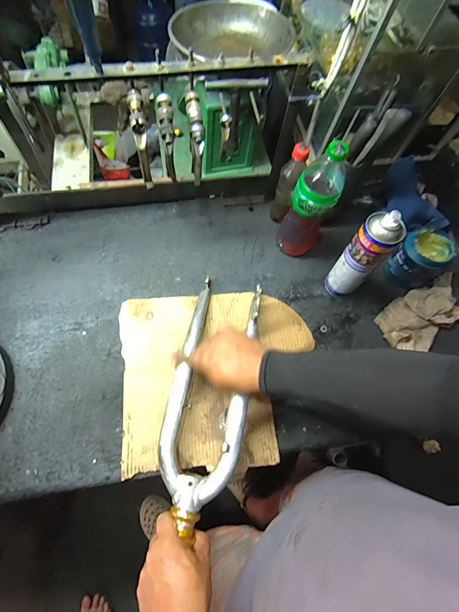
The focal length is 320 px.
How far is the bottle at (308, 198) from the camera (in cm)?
60.9
